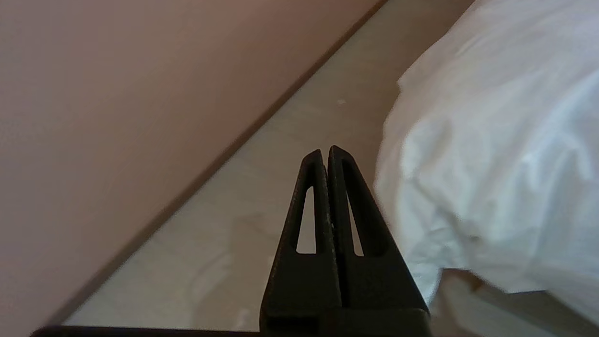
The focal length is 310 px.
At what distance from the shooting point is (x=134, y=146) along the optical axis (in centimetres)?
79.8

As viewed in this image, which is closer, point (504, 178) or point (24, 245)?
point (504, 178)

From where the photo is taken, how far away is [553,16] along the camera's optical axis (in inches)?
16.84

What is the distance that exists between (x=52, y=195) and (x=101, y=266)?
26.8 centimetres

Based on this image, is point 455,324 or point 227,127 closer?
point 455,324

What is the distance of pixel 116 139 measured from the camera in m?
0.750

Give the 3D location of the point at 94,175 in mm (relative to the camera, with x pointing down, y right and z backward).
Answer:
(18, -482, -733)

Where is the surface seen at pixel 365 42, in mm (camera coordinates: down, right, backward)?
(-618, 333, -1542)

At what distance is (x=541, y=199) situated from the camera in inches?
14.15

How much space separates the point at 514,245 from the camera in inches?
15.47

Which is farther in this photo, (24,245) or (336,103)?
(336,103)

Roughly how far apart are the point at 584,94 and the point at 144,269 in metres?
1.025

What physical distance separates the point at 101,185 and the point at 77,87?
241 mm

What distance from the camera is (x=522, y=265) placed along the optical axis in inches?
16.44

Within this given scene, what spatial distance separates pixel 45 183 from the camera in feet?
2.130

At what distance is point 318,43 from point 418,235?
44.35 inches

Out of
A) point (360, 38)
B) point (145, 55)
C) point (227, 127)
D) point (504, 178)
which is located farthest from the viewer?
point (360, 38)

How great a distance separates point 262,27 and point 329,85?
424 mm

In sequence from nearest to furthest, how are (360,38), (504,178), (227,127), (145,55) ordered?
(504,178), (145,55), (227,127), (360,38)

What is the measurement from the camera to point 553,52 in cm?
37.1

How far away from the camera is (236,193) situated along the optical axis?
1.035 meters

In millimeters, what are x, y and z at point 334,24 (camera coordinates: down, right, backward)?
(-656, 163, -1427)

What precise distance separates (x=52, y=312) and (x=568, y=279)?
105.7cm
